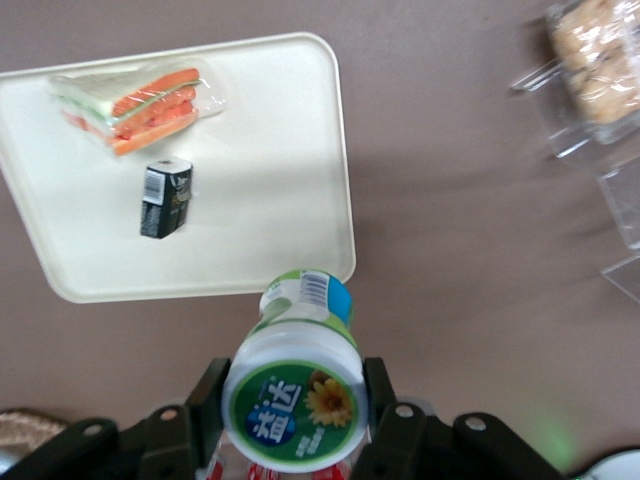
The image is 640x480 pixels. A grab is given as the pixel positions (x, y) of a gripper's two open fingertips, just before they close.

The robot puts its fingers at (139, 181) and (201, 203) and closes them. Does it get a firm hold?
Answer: Yes

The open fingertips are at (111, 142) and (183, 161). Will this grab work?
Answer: No

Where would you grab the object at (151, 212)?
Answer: [[137, 180], [203, 208]]

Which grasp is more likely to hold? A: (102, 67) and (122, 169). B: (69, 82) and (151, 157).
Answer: A

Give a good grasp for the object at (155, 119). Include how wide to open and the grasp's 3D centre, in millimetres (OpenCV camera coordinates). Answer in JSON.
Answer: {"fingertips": [[102, 71], [123, 165]], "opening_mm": 77, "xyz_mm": [-181, -103, 327]}

